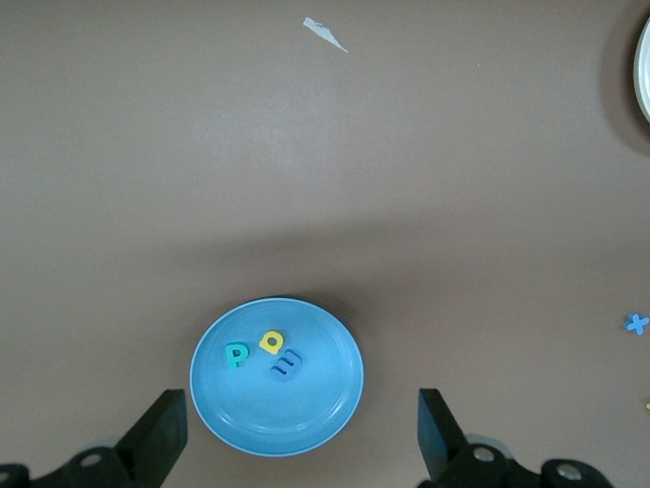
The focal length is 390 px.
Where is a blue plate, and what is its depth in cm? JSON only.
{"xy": [280, 404], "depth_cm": 47.5}
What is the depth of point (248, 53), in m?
0.406
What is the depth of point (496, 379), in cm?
49.9
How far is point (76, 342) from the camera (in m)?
0.447
